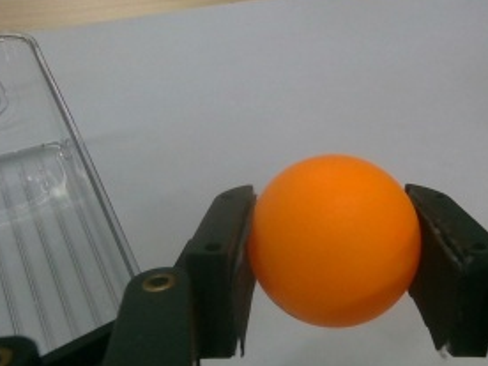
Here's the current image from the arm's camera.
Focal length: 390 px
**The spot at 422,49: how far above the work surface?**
It's 0.000 m up.

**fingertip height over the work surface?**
I'd estimate 0.106 m.

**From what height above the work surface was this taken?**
The camera is at 0.198 m.

